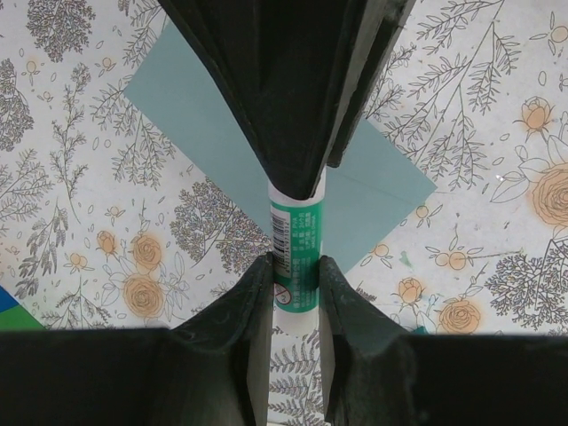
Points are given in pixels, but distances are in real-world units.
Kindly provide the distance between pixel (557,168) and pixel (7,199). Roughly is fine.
44 cm

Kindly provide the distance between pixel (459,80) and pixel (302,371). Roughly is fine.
24 cm

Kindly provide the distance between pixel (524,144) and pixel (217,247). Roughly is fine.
23 cm

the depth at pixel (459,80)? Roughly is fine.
24 cm

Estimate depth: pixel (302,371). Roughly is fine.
30 cm

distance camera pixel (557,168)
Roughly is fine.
23 cm

